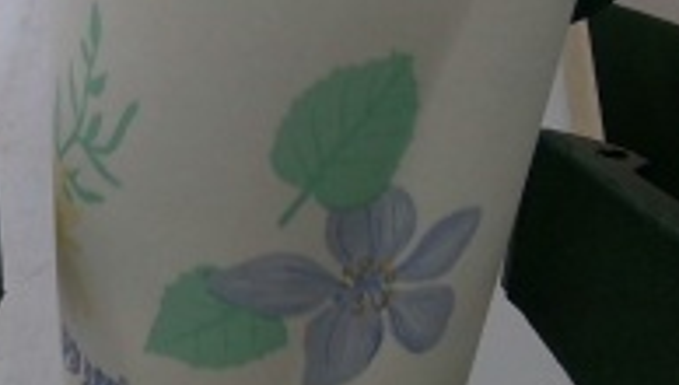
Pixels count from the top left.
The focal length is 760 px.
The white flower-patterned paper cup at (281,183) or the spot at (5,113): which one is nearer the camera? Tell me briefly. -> Should be the white flower-patterned paper cup at (281,183).
